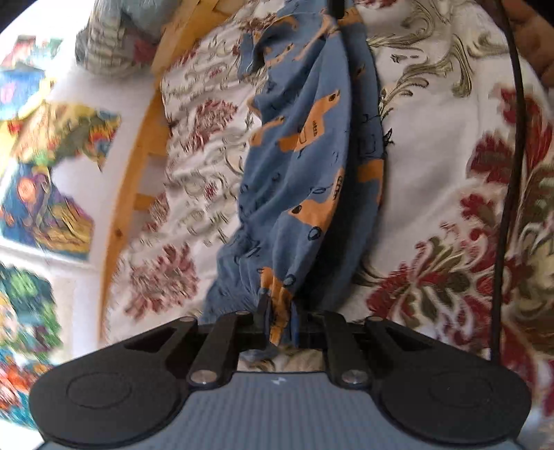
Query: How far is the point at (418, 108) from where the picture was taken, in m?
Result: Depth: 0.14 m.
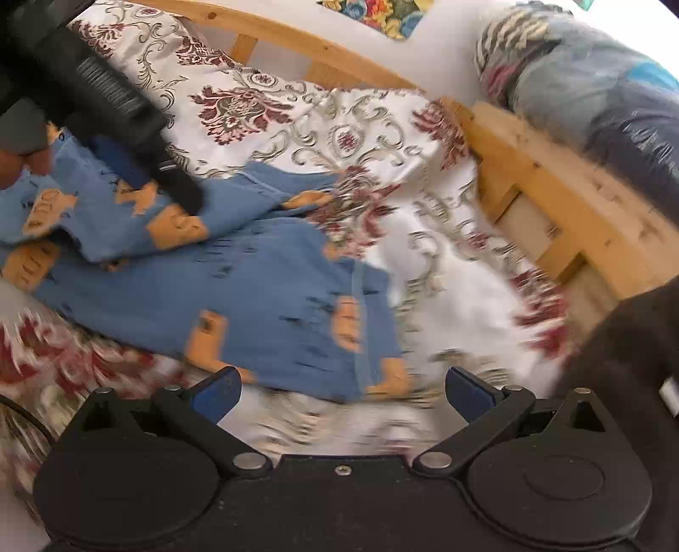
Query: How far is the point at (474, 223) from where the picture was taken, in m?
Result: Depth: 0.38 m.
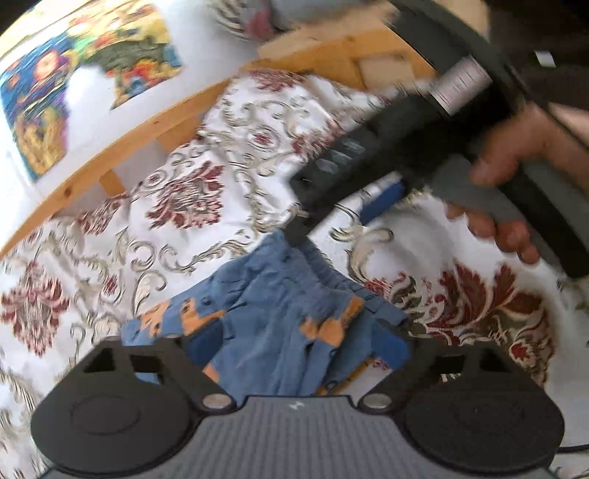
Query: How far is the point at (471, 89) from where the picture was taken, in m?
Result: Depth: 0.09 m.
